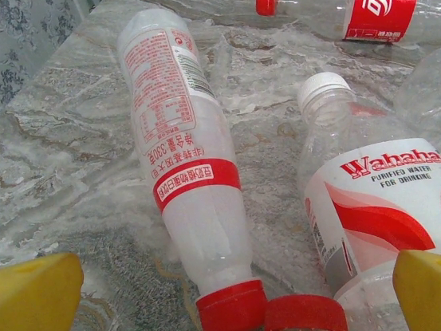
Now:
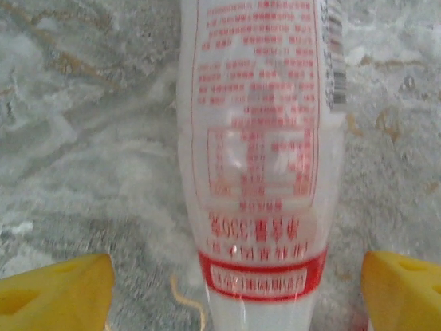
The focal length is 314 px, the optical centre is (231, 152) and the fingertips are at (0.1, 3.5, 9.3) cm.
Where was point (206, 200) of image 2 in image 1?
[145, 148]
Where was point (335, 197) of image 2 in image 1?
[220, 131]
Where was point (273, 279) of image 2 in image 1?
[188, 171]
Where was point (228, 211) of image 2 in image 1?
[154, 144]
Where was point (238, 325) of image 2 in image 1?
[180, 214]
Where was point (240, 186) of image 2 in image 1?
[156, 128]
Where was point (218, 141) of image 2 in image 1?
[143, 118]
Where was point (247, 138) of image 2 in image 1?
[154, 108]
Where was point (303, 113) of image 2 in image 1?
[178, 91]
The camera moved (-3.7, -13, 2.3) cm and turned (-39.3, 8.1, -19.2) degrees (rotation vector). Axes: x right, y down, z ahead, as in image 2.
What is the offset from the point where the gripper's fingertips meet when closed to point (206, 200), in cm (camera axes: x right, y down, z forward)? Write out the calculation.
In image 1: (145, 148)
Lens distortion: small
Corrected for the turn = (145, 148) rotated by (39.3, -8.1, 19.2) degrees = (109, -174)
Parallax in y = -174 - 200 = -374 px
Pixels from centre = -174 - 152 = -326 px
Depth = (focal length * move down - pixels from centre * move ahead) / parallax = (314 * (-13) - (-326) * 2.3) / (-374) = (-4082 - (-749.8)) / (-374) = -3332.2 / (-374) = 8.9 cm
Right of the camera = (x - centre x) * depth / focal length = (206 - 231) * 8.9 / 314 = -0.7 cm
Down from the camera = (y - centre y) * depth / focal length = (200 - 152) * 8.9 / 314 = 1.4 cm
From the fingertips = (right, down, depth) - fingertips = (-0.7, 1.4, 8.9) - (0.1, 3.5, 9.3) = (-0.8, -2.1, -0.4) cm
Is that point where the fingertips would close? no
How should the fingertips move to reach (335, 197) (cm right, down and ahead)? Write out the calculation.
In image 1: (220, 131)
Lens distortion: small
Corrected for the turn = (220, 131) rotated by (39.3, -8.1, 19.2) degrees = (219, -153)
Parallax in y = -153 - 197 = -350 px
Pixels from centre = -153 - 152 = -305 px
Depth = (focal length * move down - pixels from centre * move ahead) / parallax = (314 * (-13) - (-305) * 2.3) / (-350) = (-4082 - (-701.5)) / (-350) = -3380.5 / (-350) = 9.7 cm
Right of the camera = (x - centre x) * depth / focal length = (335 - 231) * 9.7 / 314 = 3.2 cm
Down from the camera = (y - centre y) * depth / focal length = (197 - 152) * 9.7 / 314 = 1.4 cm
From the fingertips = (right, down, depth) - fingertips = (3.2, 1.4, 9.7) - (0.1, 3.5, 9.3) = (3.1, -2.1, 0.4) cm
Is that point where the fingertips would close? maybe
